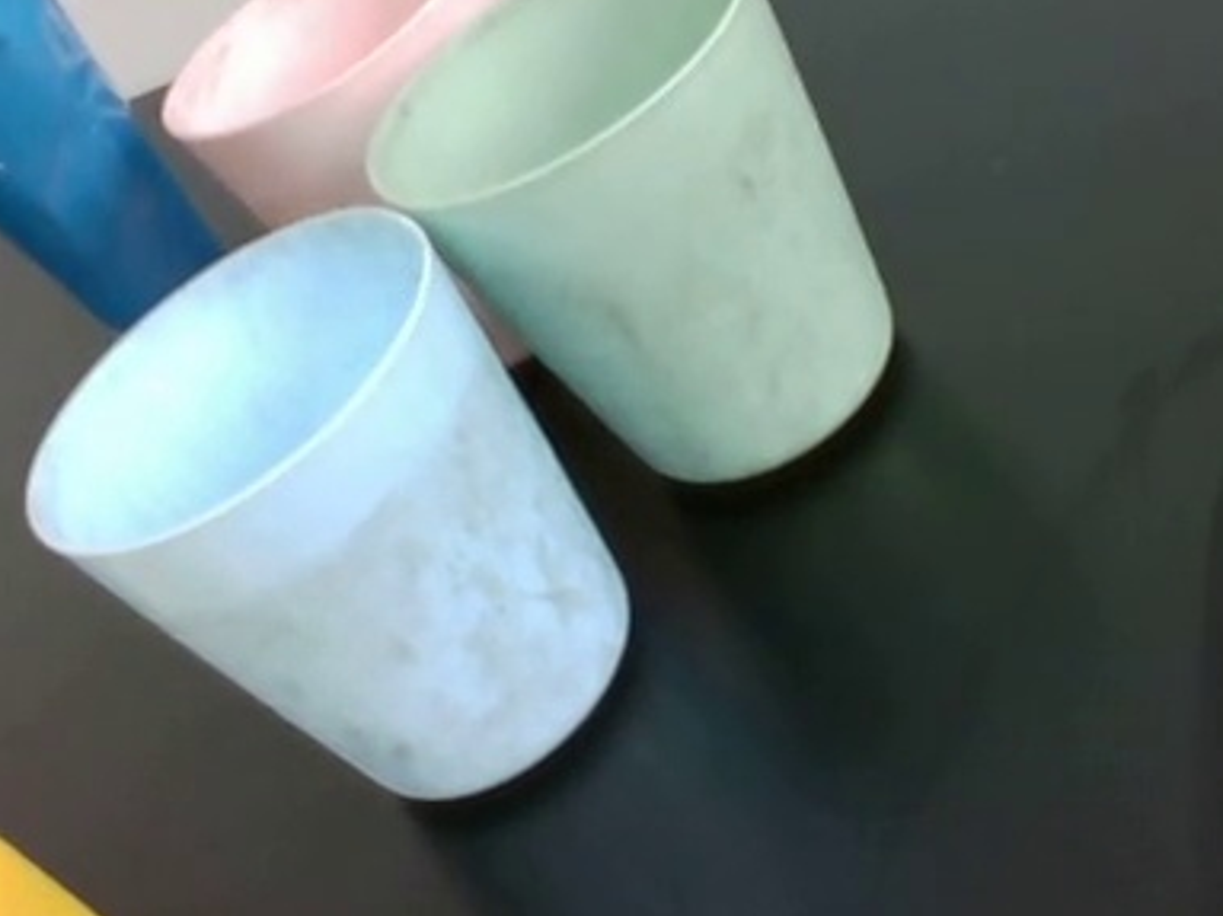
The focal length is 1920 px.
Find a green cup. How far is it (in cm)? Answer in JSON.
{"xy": [681, 307], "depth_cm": 31.8}
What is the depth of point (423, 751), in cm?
31.5
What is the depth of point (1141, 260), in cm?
32.9
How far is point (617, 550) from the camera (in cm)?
34.5
